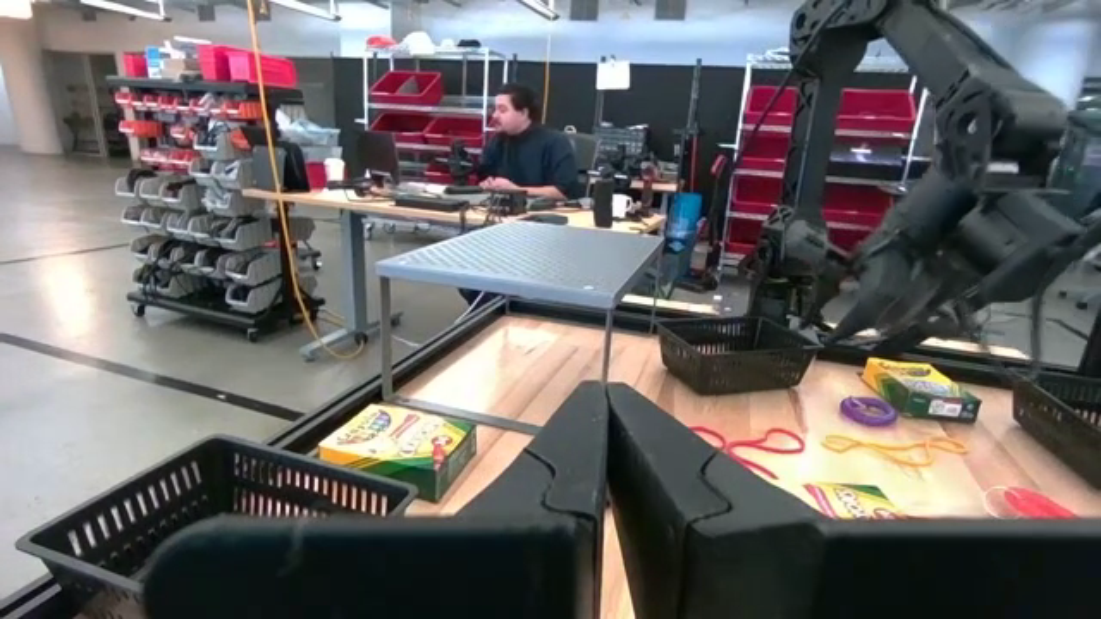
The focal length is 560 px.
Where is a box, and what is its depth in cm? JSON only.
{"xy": [396, 437], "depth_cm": 42.1}
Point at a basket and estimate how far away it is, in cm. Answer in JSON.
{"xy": [164, 499], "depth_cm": 32.2}
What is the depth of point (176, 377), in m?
2.30
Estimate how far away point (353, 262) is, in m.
2.71
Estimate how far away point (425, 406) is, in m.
0.53
